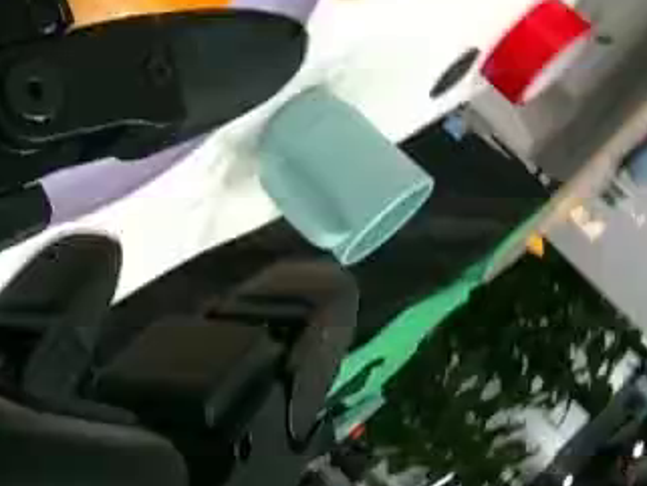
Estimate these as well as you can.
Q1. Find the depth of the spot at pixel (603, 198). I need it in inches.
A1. approx. 99.1 inches

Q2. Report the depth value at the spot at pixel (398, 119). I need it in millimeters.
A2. approx. 715 millimeters

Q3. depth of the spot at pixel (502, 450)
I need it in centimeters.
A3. approx. 446.1 centimeters

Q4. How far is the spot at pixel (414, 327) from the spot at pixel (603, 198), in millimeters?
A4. approx. 1518 millimeters

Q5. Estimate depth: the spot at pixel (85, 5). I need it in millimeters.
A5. approx. 242 millimeters

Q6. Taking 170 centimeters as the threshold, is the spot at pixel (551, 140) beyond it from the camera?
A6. yes

